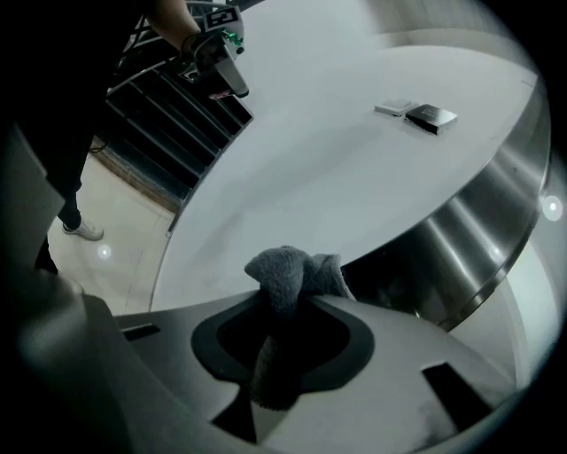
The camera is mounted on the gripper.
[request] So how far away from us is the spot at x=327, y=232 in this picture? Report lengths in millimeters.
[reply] Somewhere near 172 mm.
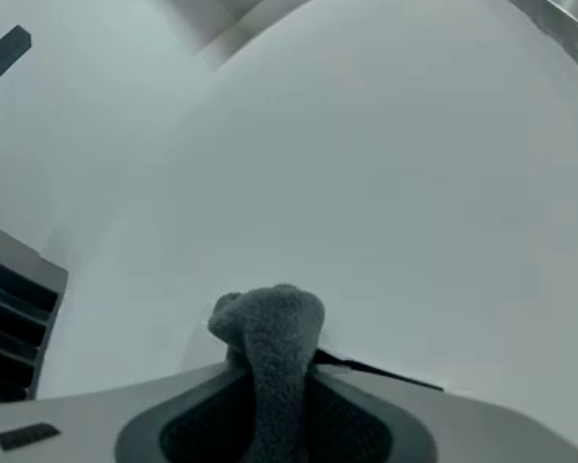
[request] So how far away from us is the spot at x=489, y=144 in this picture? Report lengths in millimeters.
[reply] Somewhere near 108 mm.
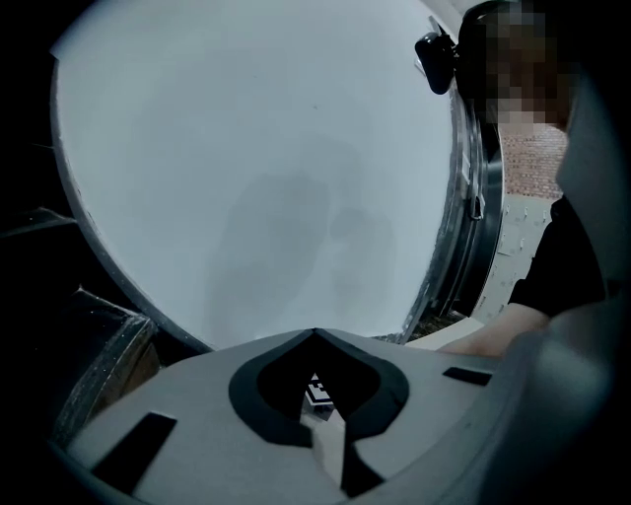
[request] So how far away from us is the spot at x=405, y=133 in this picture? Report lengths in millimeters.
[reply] Somewhere near 375 mm.
